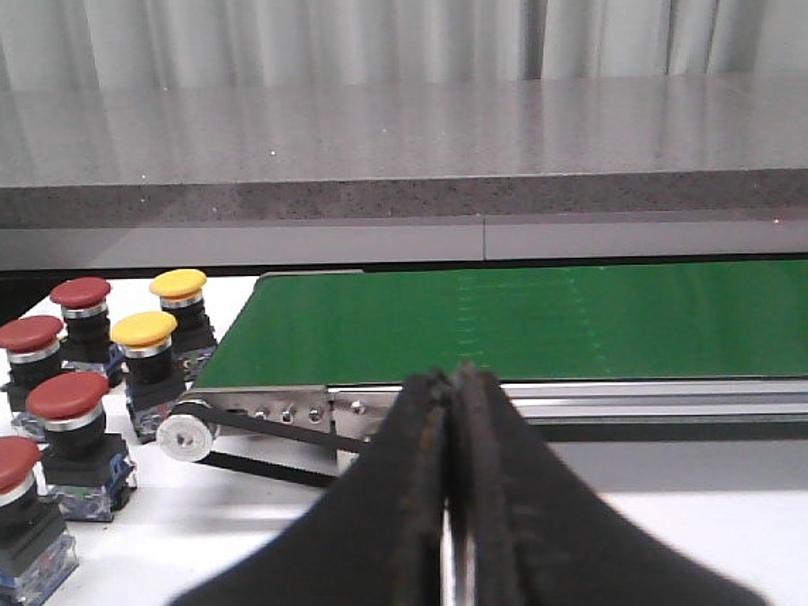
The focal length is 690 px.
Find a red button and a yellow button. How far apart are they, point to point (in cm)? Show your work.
Red button: pixel (14, 453), depth ≈ 31.7 cm
Yellow button: pixel (147, 329), depth ≈ 42.7 cm
Offset across the image ≈ 4.7 cm
Depth offset = 42.7 - 31.7 = 11.0 cm
Total distance = √(offset across the image² + depth offset²) = √(4.7² + 11.0²) = 12.0 cm
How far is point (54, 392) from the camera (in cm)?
36.4
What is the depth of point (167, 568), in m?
0.348
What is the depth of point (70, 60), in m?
1.189
